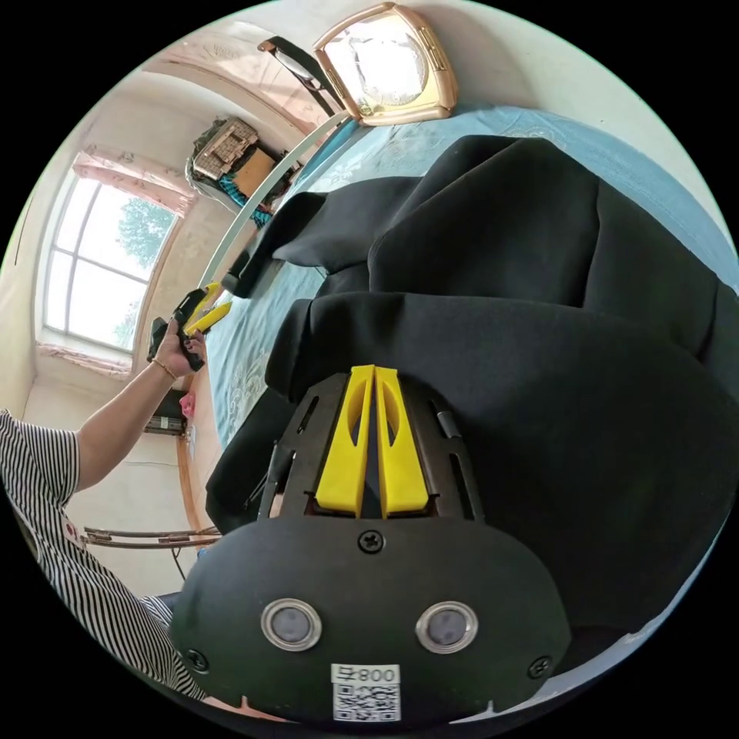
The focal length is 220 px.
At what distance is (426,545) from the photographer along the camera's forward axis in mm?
43

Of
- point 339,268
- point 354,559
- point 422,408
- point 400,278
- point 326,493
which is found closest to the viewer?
point 354,559

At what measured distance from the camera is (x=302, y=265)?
24.8 cm

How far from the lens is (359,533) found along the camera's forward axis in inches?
1.79

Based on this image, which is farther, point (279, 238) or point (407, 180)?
point (279, 238)

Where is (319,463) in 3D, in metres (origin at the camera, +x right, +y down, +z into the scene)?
(-0.019, 0.029, 0.069)

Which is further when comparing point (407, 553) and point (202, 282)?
point (202, 282)

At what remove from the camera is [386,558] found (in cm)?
4.0

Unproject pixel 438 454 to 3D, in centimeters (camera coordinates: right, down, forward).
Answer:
(2.3, 2.8, 7.3)

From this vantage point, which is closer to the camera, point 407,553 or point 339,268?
point 407,553

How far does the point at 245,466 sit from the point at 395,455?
24.9 centimetres

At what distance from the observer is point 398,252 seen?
0.471ft

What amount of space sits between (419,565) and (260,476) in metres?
0.26

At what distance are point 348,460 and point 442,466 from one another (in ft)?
0.10

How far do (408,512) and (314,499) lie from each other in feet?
0.10

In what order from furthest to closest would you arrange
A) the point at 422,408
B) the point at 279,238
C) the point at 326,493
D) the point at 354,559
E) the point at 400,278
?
the point at 279,238 → the point at 400,278 → the point at 422,408 → the point at 326,493 → the point at 354,559

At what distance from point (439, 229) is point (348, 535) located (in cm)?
16.7

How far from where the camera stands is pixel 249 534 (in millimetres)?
42

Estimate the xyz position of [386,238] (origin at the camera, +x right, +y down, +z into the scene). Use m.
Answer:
(0.009, -0.104, 0.147)

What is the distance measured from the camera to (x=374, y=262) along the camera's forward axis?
0.15 meters

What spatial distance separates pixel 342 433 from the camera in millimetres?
80

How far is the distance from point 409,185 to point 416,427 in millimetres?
264

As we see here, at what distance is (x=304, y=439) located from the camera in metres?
0.08
